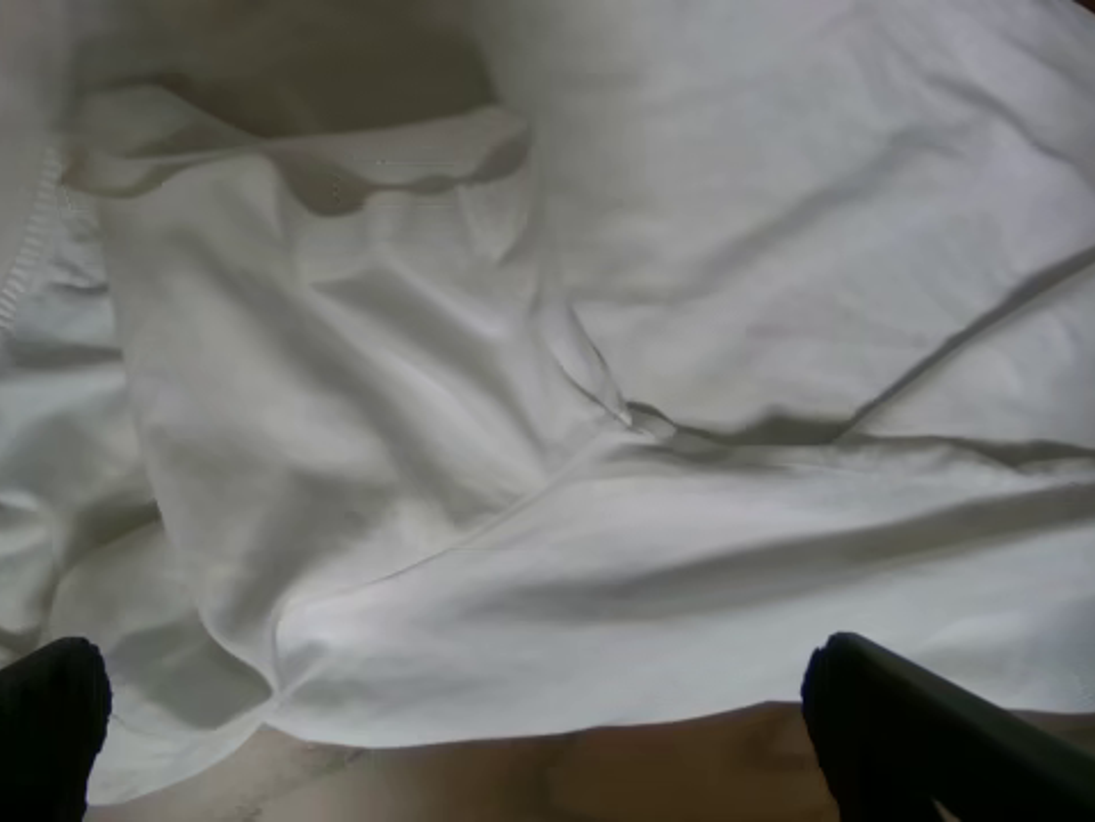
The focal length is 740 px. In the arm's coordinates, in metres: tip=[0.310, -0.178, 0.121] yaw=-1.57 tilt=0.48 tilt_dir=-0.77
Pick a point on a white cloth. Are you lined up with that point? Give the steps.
White cloth: at (420, 403)
Where the gripper would land: (310, 482)
Error right in the picture ≈ 0.035 m
Error up in the picture ≈ 0.020 m
Picture right, in the arm's axes = (cos(yaw), sin(yaw)) = (cos(-1.57), sin(-1.57)) = (0.001, -1.000)
Picture up, in the arm's axes = (-sin(yaw), cos(yaw)) = (1.000, 0.001)
Move = error right × picture right + error up × picture up = 0.035 × (0.001, -1.000) + 0.020 × (1.000, 0.001) = (0.020, -0.035) m
Target = tip + move = (0.310, -0.178) + (0.020, -0.035) = (0.330, -0.213) m
Length of the move = √(0.020² + (-0.035)²) = 0.040 m
Lined up (within 0.02 m)? 0.040 ≥ 0.02, so no
